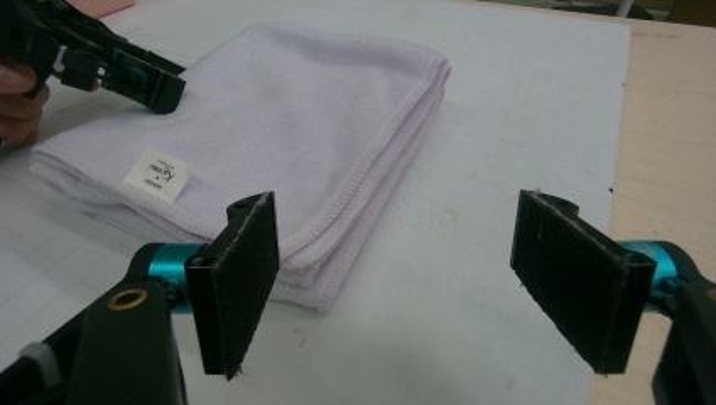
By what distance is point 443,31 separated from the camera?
1.165 feet

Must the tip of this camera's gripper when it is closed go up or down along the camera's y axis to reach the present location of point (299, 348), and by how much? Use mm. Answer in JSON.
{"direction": "down", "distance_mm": 51}

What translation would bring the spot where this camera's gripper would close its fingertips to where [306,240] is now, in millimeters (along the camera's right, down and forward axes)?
(-30, 7, 39)

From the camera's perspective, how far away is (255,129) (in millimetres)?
212

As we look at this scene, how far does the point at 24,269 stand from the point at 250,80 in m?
0.161

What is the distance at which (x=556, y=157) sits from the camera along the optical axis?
0.221 m

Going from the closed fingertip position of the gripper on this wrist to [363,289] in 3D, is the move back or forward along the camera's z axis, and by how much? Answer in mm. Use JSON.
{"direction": "forward", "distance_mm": 53}

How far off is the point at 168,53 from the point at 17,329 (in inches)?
11.35

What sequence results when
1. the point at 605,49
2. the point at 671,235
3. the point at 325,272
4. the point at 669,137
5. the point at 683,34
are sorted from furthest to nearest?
1. the point at 683,34
2. the point at 605,49
3. the point at 669,137
4. the point at 671,235
5. the point at 325,272

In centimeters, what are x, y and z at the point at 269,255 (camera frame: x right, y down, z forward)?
(-2.2, 1.3, 9.3)

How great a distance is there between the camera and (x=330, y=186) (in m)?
0.175

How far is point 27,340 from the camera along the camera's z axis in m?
0.157

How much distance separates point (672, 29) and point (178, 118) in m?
0.479

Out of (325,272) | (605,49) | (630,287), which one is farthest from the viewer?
(605,49)

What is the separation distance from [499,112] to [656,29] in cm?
27.4

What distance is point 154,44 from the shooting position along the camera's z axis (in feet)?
1.244

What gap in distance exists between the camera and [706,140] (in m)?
0.247

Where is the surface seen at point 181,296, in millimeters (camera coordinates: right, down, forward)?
(-34, 18, 71)

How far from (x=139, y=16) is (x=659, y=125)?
545 millimetres

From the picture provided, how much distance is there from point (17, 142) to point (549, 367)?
34.4 centimetres

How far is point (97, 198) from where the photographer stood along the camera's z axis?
184mm

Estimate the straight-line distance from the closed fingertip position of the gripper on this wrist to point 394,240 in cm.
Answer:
7.2

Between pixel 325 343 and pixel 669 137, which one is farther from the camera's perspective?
pixel 669 137

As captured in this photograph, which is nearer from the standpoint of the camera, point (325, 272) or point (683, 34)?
point (325, 272)

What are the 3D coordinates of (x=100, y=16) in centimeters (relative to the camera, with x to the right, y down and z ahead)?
(-30.8, -22.6, 43.7)

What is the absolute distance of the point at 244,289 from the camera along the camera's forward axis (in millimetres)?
78

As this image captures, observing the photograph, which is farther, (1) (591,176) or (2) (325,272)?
(1) (591,176)
